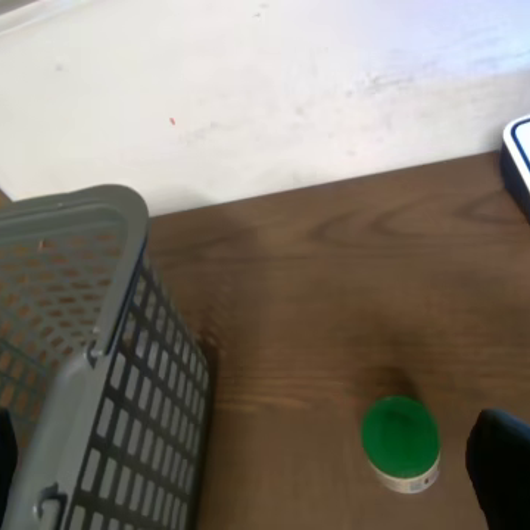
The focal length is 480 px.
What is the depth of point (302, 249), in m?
0.672
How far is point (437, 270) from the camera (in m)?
0.581
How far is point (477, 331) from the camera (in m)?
0.522
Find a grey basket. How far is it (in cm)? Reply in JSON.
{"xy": [22, 321], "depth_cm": 58.1}
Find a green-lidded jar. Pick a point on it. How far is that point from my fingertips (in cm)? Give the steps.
Where the fingertips would meet: pixel (232, 434), depth: about 9.5 cm
Green-lidded jar: pixel (399, 426), depth: about 41.6 cm
Forward = object depth - fingertip depth = 41.6 - 9.5 = 32.1 cm
Right of the fingertips: about 14.2 cm
Down from the fingertips: about 10.6 cm
Straight-line distance = sqrt(forward^2 + right^2 + down^2) = sqrt(32.1^2 + 14.2^2 + 10.6^2) = 36.7 cm
